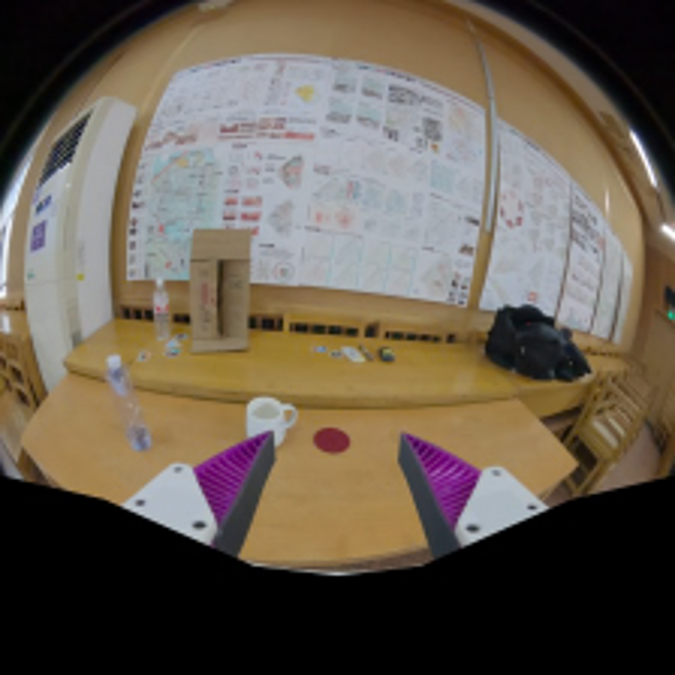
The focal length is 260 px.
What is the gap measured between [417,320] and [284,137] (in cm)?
102.6

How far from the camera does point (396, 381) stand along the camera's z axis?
0.839 metres

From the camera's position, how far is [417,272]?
112.3 centimetres

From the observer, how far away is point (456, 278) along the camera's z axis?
1161mm

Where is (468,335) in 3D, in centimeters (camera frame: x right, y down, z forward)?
(70.4, -0.3, 130.0)

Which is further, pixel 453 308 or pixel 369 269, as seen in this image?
pixel 453 308

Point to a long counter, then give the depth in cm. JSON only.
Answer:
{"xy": [363, 375], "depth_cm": 84.9}

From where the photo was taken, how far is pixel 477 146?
909 mm

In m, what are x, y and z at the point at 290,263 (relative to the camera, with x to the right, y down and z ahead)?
(-0.190, -0.295, 1.028)

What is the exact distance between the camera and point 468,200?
3.342 feet

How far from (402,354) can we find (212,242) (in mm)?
833

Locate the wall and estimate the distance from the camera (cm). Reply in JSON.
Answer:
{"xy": [332, 167], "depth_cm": 90.2}

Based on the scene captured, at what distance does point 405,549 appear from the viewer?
347mm

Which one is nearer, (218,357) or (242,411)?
(242,411)

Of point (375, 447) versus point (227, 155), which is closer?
point (375, 447)

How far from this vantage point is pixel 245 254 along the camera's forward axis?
0.836 meters

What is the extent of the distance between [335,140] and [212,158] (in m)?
0.518

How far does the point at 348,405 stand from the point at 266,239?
2.306ft

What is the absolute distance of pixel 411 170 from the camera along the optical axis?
939 mm
